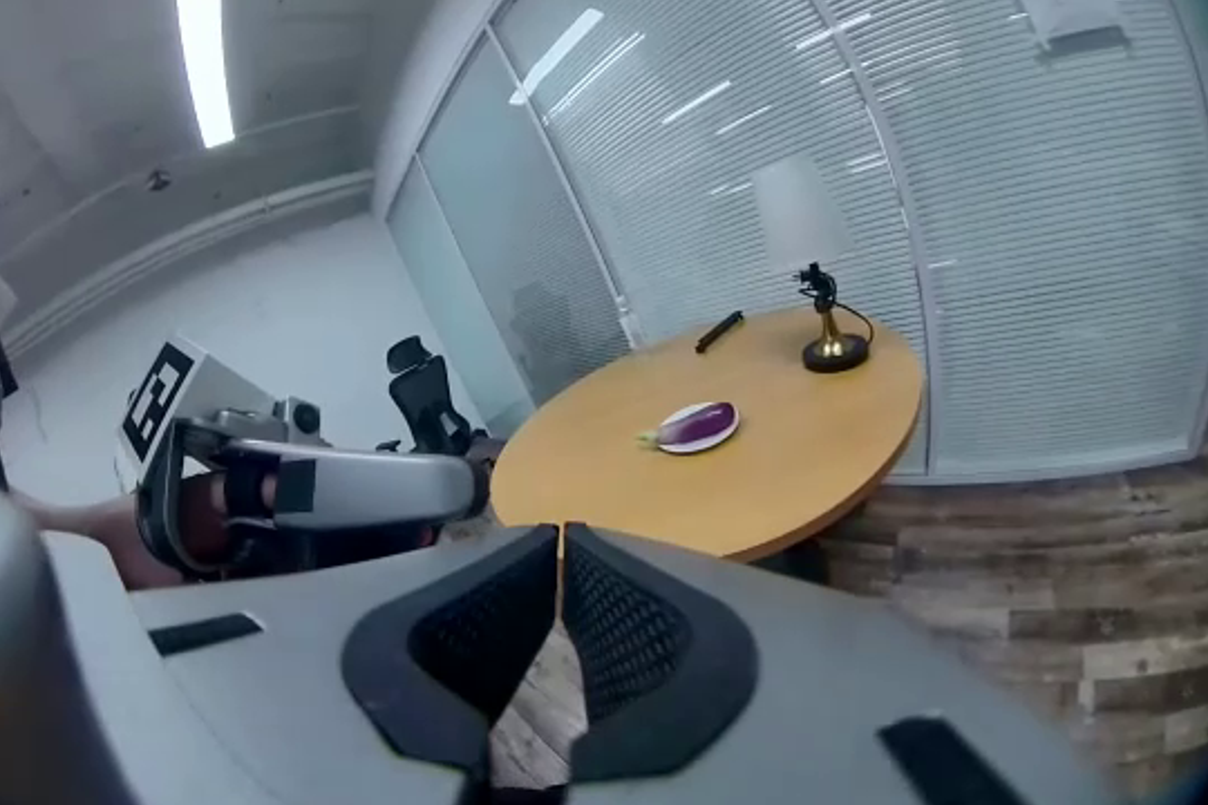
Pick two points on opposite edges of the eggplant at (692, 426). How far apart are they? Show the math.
Physical span ≈ 15.9 cm
Edges: (650, 444), (735, 410)
Span in the image = √((735 - 650)² + (444 - 410)²) = 92 px
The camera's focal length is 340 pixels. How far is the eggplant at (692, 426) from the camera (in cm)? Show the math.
Depth = focal length · physical span / span in the image = 340 · 15.9 / 92 = 58.8 cm
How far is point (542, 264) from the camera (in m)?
1.68
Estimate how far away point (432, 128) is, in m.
1.78
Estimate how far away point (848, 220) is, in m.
0.75
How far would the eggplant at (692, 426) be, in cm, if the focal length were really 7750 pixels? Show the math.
Depth = focal length · physical span / span in the image = 7750 · 15.9 / 92 = 1339.4 cm
